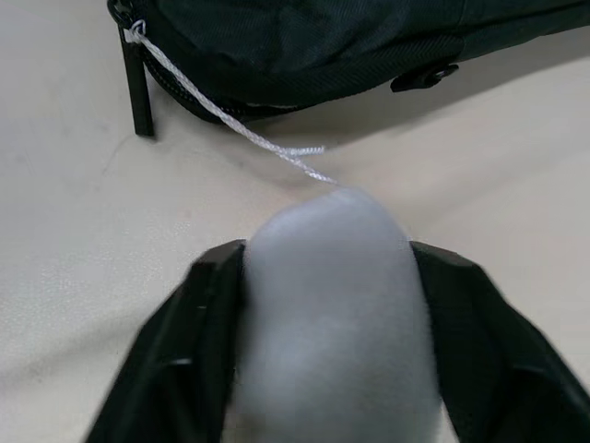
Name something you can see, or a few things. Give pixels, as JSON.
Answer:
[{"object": "white cord", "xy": [230, 119]}]

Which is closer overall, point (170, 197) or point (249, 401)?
point (249, 401)

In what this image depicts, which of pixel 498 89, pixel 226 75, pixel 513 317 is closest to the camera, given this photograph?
pixel 513 317

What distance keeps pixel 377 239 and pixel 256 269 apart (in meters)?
0.032

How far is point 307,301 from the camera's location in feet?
0.263

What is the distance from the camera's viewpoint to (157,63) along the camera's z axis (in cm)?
11.2

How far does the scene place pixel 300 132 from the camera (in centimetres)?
12.0

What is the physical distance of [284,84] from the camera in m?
0.099

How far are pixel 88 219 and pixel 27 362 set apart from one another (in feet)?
0.140

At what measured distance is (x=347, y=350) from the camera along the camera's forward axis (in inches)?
2.93

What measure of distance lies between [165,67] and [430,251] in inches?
3.56

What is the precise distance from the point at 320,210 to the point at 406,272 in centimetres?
2.8

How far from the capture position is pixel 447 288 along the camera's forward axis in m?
0.074

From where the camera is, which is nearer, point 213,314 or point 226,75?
point 213,314

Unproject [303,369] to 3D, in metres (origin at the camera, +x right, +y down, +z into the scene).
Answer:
(0.002, 0.030, 0.073)

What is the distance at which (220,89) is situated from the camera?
0.100 meters

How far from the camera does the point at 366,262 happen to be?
0.086m

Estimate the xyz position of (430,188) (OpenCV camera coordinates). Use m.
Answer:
(0.047, -0.010, 0.122)
